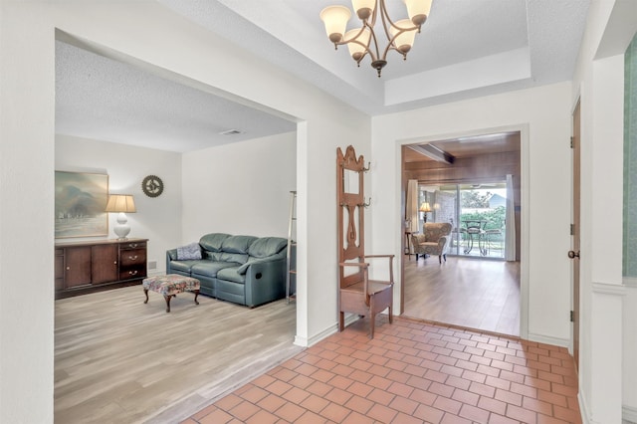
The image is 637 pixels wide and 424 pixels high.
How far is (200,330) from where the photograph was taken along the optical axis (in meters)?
3.47

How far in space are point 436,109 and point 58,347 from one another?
15.5 feet

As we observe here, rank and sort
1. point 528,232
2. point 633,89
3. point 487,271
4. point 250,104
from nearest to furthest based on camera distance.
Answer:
point 633,89
point 250,104
point 528,232
point 487,271

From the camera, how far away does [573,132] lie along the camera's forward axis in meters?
2.83

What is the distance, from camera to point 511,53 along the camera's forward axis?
3.01 meters

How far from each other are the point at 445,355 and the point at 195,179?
5.79m

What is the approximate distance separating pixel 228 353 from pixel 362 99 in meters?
2.94

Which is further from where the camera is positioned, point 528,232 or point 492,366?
point 528,232

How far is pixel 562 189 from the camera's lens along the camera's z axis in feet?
9.84

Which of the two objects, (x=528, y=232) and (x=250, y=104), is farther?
(x=528, y=232)

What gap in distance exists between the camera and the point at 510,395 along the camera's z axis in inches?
87.0

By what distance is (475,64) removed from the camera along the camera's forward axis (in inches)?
126

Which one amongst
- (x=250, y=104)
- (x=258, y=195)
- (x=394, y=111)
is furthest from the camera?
(x=258, y=195)

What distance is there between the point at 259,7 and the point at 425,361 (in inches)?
119

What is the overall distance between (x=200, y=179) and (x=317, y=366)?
16.8 feet

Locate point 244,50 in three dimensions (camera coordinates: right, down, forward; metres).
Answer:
(-0.58, -1.26, 2.45)

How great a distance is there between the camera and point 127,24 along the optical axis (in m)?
1.75

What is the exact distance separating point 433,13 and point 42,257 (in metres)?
2.89

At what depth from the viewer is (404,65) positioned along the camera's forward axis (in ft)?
10.7

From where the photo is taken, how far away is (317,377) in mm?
2461

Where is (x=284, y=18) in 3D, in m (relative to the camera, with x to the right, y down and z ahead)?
(-0.25, -1.41, 2.29)

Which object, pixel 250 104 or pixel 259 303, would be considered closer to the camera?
pixel 250 104

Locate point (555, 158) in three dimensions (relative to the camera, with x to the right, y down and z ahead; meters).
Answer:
(2.29, -0.51, 3.03)
